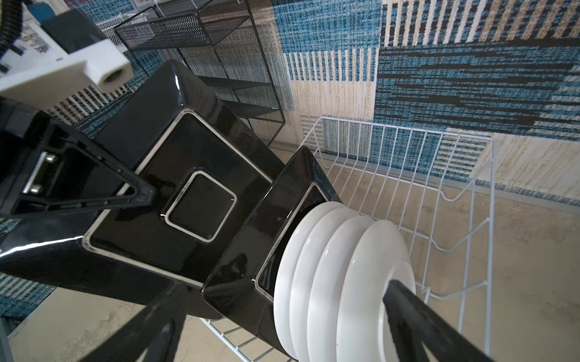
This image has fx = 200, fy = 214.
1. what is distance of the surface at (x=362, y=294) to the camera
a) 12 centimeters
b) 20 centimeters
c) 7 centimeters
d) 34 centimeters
b
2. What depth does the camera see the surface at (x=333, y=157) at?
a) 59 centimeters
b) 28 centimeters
a
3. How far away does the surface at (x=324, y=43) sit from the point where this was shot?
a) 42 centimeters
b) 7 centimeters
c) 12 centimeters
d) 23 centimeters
a
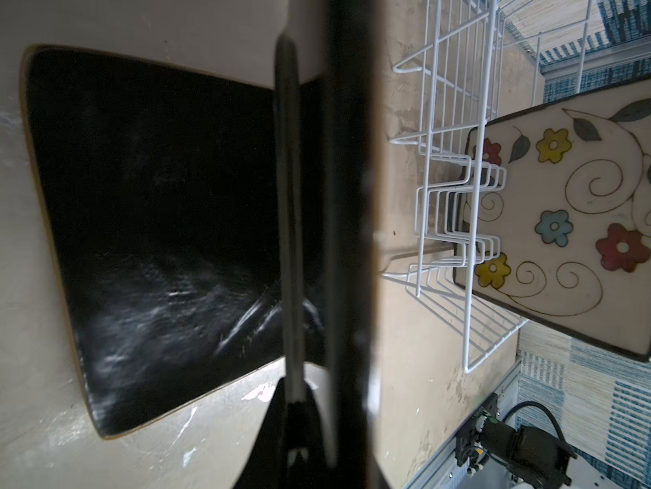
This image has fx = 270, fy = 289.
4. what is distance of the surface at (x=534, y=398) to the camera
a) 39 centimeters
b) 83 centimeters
b
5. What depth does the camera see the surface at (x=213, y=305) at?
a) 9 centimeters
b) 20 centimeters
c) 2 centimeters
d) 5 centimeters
b
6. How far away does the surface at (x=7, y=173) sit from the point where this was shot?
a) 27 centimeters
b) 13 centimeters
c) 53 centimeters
b
